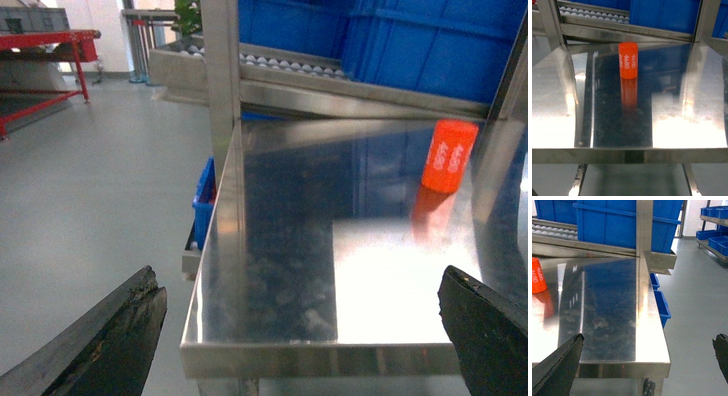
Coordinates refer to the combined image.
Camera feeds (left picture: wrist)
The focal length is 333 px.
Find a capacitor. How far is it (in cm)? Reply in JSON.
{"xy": [451, 155], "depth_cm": 40.0}
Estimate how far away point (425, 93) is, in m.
0.749
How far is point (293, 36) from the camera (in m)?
1.144
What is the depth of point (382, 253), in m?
0.317
